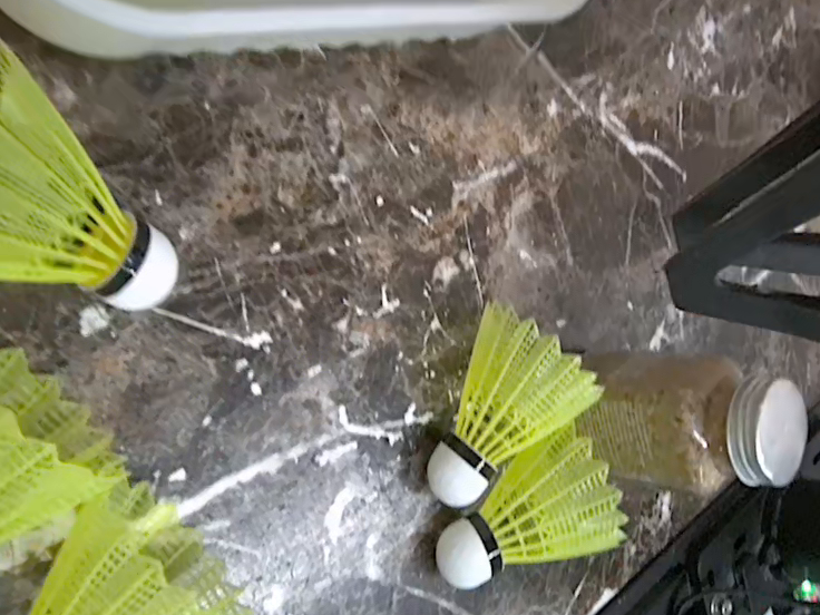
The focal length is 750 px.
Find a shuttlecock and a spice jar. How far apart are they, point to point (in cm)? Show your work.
Shuttlecock: at (526, 386), depth ≈ 31.2 cm
Spice jar: at (690, 422), depth ≈ 31.6 cm
Gap across the image ≈ 7.1 cm
Depth gap = 31.6 − 31.2 = 0.4 cm
Distance = √(gap across the image² + depth gap²) = √(7.1² + 0.4²) = 7.1 cm
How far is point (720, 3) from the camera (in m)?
0.501
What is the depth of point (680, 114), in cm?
46.5
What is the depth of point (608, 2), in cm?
42.6
